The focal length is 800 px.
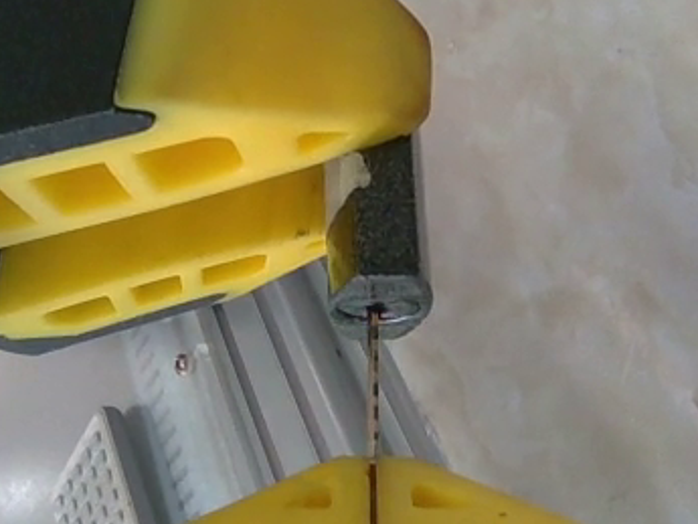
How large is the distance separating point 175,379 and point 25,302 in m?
0.294

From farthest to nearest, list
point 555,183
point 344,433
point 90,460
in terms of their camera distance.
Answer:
1. point 90,460
2. point 344,433
3. point 555,183

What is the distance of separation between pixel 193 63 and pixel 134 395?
38.0cm

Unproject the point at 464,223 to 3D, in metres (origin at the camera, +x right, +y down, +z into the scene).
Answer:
(0.039, -0.013, 0.269)

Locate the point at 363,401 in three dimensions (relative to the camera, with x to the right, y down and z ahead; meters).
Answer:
(0.005, 0.052, 0.303)

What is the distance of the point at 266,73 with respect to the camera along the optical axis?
3.17 inches

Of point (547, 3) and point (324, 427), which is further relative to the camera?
point (324, 427)

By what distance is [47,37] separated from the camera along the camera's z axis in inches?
2.88

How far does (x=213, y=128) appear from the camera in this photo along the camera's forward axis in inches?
3.16

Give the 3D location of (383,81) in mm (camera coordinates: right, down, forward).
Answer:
(4, -20, 88)

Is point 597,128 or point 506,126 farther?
point 506,126

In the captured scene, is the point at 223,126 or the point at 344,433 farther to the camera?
the point at 344,433

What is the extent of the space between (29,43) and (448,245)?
0.694ft

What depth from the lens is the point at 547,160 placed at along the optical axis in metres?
0.246

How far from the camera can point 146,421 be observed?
42.0 cm

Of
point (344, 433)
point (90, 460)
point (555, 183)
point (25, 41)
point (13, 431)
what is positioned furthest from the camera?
point (13, 431)

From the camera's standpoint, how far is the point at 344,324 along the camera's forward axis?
4.22 inches

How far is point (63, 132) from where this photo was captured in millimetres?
73

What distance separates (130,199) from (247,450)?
27.5 cm

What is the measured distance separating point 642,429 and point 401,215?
154mm

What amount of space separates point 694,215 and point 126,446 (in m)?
0.309

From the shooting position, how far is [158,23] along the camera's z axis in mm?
75

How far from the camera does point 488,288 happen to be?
25.9 centimetres
